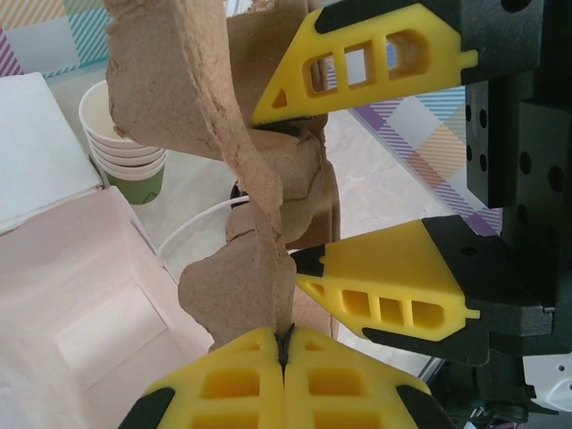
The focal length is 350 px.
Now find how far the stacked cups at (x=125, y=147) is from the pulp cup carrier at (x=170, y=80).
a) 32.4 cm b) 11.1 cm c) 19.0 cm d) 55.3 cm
a)
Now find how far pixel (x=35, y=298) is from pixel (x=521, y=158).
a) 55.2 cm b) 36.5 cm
b)
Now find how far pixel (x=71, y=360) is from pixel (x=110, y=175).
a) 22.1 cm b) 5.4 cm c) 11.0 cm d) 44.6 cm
a)
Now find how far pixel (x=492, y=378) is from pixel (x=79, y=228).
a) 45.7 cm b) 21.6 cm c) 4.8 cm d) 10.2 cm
a)
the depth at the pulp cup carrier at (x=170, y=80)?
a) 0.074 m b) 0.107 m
a)
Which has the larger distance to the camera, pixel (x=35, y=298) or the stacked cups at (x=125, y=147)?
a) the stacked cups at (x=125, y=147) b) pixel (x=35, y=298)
a)
